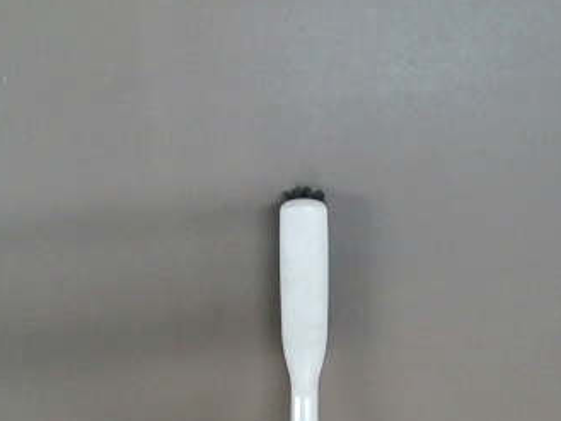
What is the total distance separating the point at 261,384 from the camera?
23.57 inches

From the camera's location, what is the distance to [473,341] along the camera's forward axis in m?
0.58

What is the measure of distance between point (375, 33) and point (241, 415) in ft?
1.18

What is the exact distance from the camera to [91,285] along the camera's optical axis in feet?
1.94

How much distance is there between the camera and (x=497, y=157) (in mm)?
559

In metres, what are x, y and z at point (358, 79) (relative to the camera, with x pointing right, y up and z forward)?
(0.065, 0.108, 0.555)

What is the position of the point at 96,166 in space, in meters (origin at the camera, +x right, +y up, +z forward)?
(-0.158, 0.037, 0.576)

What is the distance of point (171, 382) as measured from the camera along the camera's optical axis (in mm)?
602

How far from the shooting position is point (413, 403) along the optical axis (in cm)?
59.5

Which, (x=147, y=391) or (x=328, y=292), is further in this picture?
(x=147, y=391)

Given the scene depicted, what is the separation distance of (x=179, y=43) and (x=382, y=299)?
27.9cm

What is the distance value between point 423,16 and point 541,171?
0.537ft

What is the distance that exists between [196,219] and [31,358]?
20.5 centimetres

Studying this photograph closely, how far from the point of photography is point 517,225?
0.57 m

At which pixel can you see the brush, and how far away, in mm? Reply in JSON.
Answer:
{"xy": [302, 304], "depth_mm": 536}

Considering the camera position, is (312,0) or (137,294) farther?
(137,294)

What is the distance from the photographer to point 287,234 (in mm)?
532
